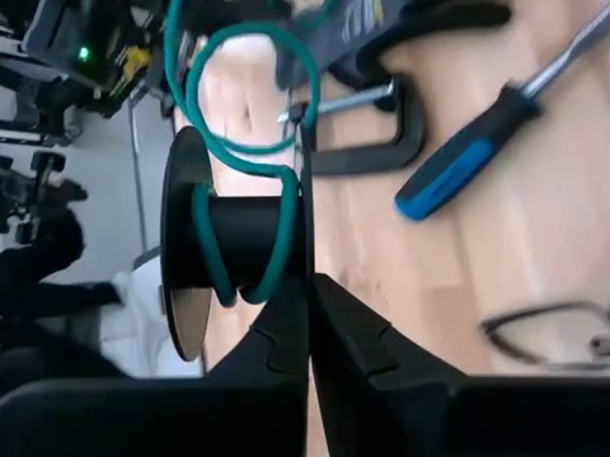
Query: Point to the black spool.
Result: 226,241
